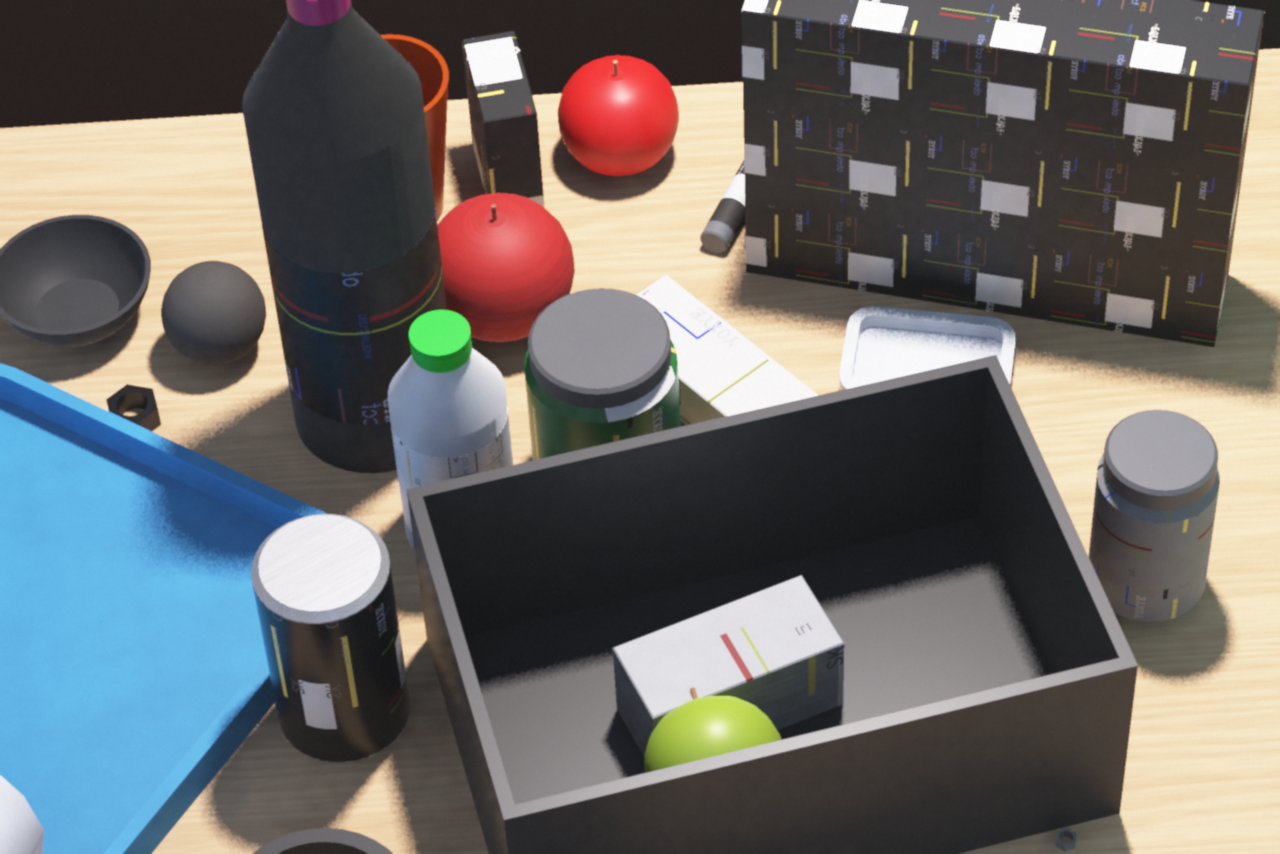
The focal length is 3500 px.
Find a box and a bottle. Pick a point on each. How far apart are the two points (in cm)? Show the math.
Box: at (737, 659), depth ≈ 169.8 cm
Bottle: at (446, 408), depth ≈ 172.6 cm
Gap across the image ≈ 18.8 cm
Depth gap = 172.6 - 169.8 = 2.8 cm
Straight-line distance = √(gap across the image² + depth gap²) = √(18.8² + 2.8²) = 19.0 cm
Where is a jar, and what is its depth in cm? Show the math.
Position in the image: (599, 372)
Edge pixels: (594, 289), (607, 442)
Size in the image = √((607 - 594)² + (442 - 289)²) = 154 px
Actual size ≈ 8.1 cm
Distance from the camera = focal length × actual size / size in the image = 3500 × 8.1 / 154 = 184.1 cm
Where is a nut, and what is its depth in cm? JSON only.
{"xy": [136, 401], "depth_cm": 188.5}
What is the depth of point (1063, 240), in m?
1.857
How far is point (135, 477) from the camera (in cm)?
185.4
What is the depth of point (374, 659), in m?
1.679
